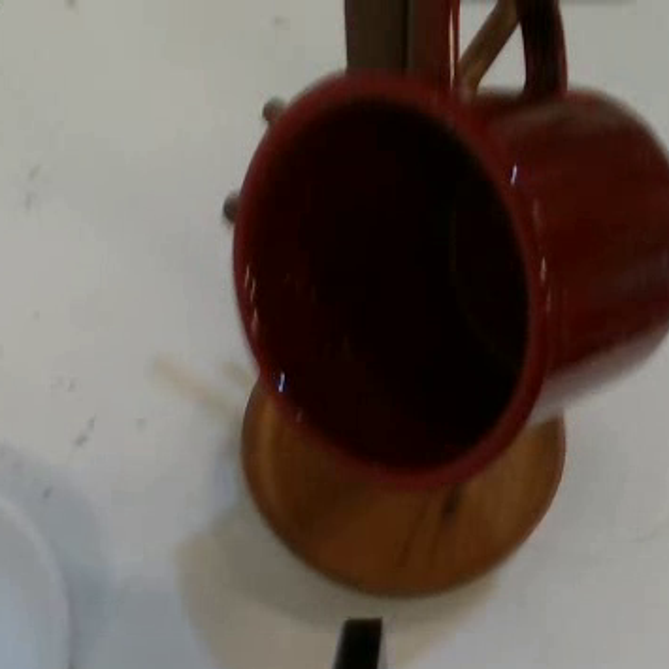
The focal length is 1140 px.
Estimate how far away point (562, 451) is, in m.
0.529
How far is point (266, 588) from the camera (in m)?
0.508
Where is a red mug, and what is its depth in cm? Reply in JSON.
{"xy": [456, 259], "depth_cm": 36.1}
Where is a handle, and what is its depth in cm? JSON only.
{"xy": [436, 61], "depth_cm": 27.1}
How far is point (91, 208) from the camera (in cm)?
61.1
